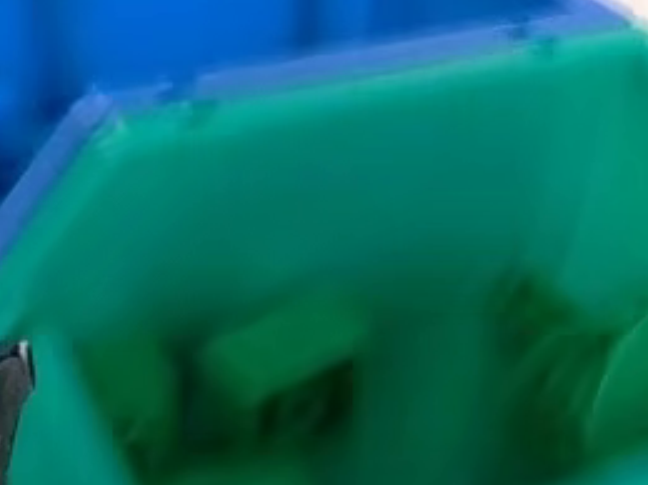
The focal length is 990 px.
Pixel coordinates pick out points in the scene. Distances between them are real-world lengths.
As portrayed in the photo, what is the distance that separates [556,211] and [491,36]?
4.8 cm

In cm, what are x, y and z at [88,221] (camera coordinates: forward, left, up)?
(18.7, 4.4, 0.4)

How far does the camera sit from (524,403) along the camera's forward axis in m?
0.223

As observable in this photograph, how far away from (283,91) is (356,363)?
5.9 centimetres

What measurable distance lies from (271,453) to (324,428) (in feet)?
0.047

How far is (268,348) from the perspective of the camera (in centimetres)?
20.5

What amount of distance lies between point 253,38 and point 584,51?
12.9 cm

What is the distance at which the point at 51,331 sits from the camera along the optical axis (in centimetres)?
19.3

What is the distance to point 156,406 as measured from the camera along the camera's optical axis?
7.52 inches

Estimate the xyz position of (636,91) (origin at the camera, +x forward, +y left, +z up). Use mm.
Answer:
(236, -74, 36)

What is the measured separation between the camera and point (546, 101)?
0.759 ft

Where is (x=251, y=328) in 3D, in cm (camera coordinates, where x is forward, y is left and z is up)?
(20.9, 1.5, -1.8)

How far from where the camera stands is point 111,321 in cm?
20.1

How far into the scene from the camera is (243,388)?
0.196 meters

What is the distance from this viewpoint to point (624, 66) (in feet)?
0.775

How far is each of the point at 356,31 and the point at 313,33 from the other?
1.5 cm

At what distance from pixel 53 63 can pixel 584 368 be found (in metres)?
0.178

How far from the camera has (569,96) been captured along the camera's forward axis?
0.768 ft
